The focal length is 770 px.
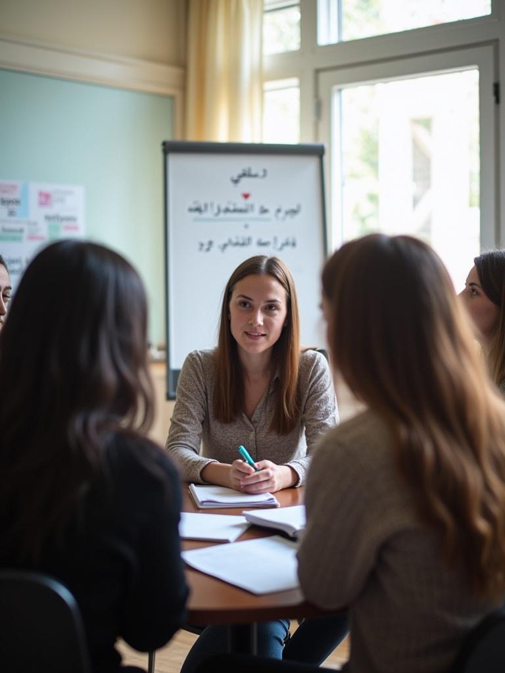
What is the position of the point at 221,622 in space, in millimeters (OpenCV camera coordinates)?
(-49, 457, 1236)

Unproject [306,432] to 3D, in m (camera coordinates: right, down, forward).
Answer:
(0.16, 0.28, 2.21)

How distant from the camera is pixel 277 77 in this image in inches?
157

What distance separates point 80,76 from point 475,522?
3324 millimetres

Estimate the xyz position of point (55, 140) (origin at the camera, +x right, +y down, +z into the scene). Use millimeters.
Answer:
(-962, -955, 3771)

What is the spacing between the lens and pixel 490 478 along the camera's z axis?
3.75 ft

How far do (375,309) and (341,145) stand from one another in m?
2.94

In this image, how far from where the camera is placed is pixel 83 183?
12.7 feet

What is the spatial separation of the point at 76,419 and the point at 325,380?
1.26 meters

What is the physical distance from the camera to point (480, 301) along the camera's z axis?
7.42 ft

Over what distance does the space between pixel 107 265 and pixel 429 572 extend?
0.65 m

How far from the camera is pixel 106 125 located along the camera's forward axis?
394cm

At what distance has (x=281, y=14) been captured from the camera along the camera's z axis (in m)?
4.01

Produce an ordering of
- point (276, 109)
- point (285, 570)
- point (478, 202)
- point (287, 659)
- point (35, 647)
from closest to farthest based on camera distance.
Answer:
point (35, 647) → point (285, 570) → point (287, 659) → point (478, 202) → point (276, 109)

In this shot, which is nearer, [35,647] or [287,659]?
[35,647]

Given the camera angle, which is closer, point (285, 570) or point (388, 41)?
point (285, 570)

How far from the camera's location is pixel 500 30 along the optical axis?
329 cm

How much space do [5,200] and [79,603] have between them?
111 inches

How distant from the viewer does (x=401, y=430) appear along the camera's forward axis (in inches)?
43.7

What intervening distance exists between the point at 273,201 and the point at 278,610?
260 centimetres

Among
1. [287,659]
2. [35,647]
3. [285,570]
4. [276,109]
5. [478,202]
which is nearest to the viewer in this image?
[35,647]

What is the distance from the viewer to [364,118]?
3838 millimetres

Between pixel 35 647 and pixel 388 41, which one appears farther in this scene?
pixel 388 41
